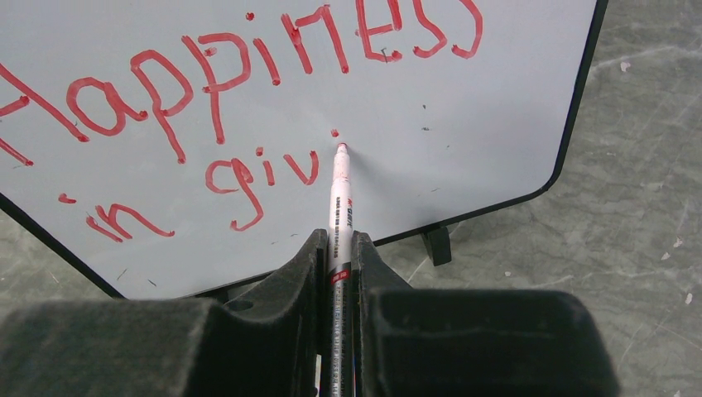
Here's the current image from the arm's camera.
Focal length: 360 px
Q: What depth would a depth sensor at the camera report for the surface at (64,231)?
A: The range from the camera to the surface at (64,231) is 18.7 centimetres.
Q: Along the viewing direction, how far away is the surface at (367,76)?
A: Relative to the camera, the surface at (367,76) sits at a depth of 16.6 centimetres.
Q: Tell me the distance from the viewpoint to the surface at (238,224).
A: The z-distance from the camera to the surface at (238,224) is 20.7 centimetres.
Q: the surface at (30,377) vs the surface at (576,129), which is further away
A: Of the surface at (30,377) and the surface at (576,129), the more remote from the camera is the surface at (576,129).
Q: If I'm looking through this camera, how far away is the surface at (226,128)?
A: The camera's distance to the surface at (226,128) comes out to 16.8 centimetres.
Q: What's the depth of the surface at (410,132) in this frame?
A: Along the camera's viewing axis, the surface at (410,132) is 19.0 centimetres out.
